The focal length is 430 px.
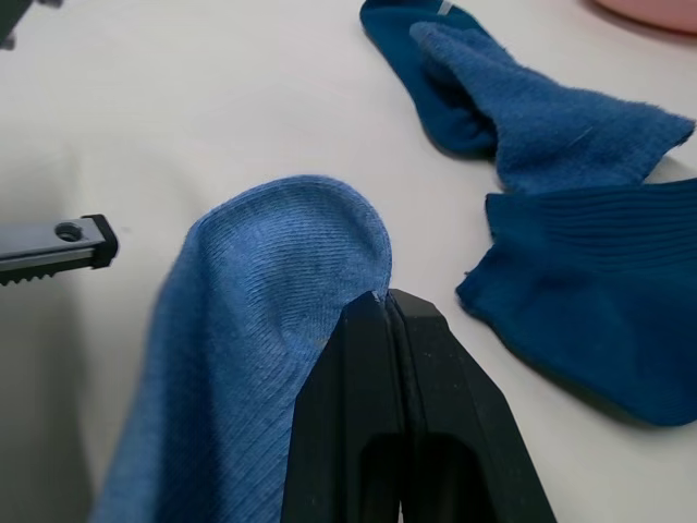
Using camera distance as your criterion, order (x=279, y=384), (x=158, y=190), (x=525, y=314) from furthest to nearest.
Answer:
(x=158, y=190) > (x=525, y=314) > (x=279, y=384)

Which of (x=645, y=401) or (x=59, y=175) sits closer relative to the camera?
(x=645, y=401)

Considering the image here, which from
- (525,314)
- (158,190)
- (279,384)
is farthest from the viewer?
(158,190)

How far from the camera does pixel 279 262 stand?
0.112 m

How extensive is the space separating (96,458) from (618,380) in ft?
0.460

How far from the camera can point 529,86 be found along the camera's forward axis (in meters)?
0.195

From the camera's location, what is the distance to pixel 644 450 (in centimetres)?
11.5

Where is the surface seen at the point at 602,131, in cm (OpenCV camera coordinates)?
(10.9, -5.6, 17.9)

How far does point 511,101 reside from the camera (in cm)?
19.2

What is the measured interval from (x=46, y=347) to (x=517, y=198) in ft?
0.574

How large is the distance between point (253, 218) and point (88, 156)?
12.7 centimetres

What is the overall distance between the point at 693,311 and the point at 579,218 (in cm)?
5.1

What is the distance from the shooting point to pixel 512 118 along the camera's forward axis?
0.602ft

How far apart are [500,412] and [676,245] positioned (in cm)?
14.1

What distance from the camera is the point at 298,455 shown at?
5.7 cm

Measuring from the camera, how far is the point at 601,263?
0.501 ft

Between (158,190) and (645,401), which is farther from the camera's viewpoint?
(158,190)

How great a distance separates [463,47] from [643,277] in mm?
143

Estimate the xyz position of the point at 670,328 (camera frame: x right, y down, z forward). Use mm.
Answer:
(97, 20, 127)

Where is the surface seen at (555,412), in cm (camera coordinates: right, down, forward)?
(6.0, 4.4, 12.2)

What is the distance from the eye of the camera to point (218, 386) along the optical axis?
0.099m

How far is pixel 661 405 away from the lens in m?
0.117
